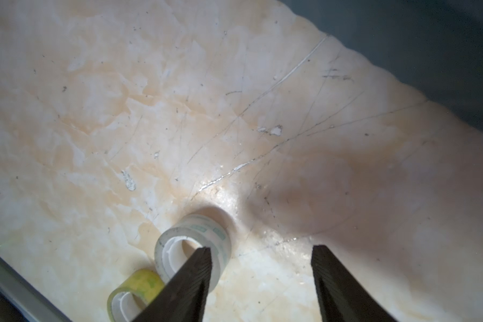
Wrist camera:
Q1. what sideways move puts the gripper in line with the yellowish tape roll?
[A] right 0.088 metres
[B] left 0.088 metres
A1. [B]

Q2. To point directly at the yellowish tape roll, which way does the arm need to shift in the wrist camera view, upward or downward?
[A] down
[B] up
A2. [A]

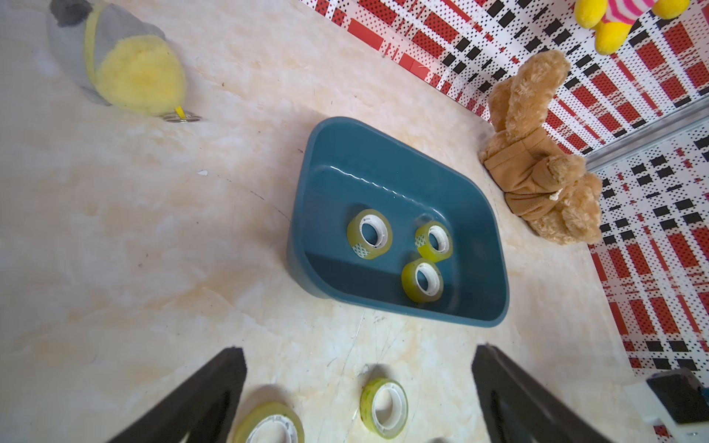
Q3. what sideways move puts the gripper in line with the yellowish tape roll seen at 271,412?
[A] right 0.061 metres
[B] left 0.061 metres
A3. [B]

Q4. To point directly at the yellowish tape roll seen at 271,412, which way does the arm need to shift in the wrist camera view, upward or downward?
[A] down
[B] up
A4. [A]

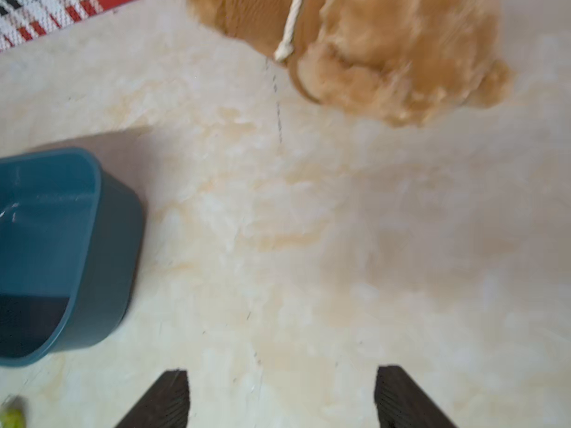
Q5. what sideways move puts the gripper in line with the brown teddy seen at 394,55?
[A] right 0.062 metres
[B] left 0.062 metres
A5. [A]

Q6. To point directly at the brown teddy, which way does the arm need to shift in the wrist camera view, upward or downward?
[A] down
[B] up
A6. [B]

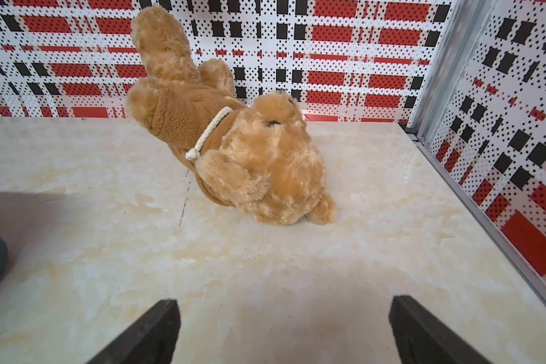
Q7. what sideways move puts the gripper in line with the brown teddy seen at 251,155?
[A] right 0.025 metres
[B] left 0.025 metres
A7. [B]

Q8. To point directly at the brown teddy, which way does the arm need to shift in the wrist camera view, upward or downward?
[A] down
[B] up
A8. [B]

